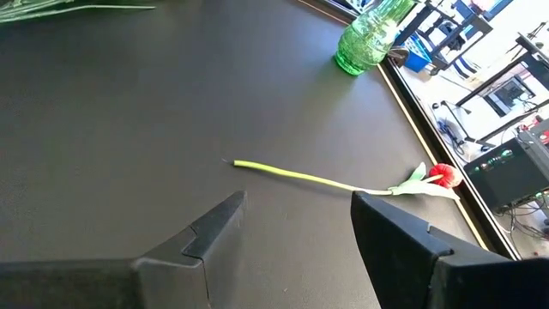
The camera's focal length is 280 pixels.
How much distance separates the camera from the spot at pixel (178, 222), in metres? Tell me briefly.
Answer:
The spot at pixel (178, 222) is at a depth of 0.177 m.
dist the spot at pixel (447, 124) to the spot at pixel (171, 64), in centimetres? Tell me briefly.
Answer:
From the spot at pixel (447, 124) to the spot at pixel (171, 64) it is 349.7 cm.
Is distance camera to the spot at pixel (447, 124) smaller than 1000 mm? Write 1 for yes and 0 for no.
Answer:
0
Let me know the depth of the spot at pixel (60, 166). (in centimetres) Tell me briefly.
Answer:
In this image, the depth of the spot at pixel (60, 166) is roughly 16.0 cm.
